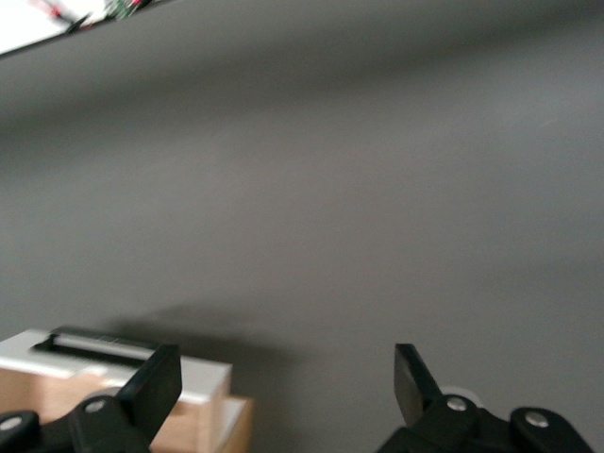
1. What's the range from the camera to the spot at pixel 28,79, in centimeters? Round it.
60 cm
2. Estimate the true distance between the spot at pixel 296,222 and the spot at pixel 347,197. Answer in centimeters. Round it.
9 cm
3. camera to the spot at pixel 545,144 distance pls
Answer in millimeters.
528 mm
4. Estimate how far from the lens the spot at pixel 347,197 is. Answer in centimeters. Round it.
57 cm
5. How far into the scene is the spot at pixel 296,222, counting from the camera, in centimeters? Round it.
58 cm
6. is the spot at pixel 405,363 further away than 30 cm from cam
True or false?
False
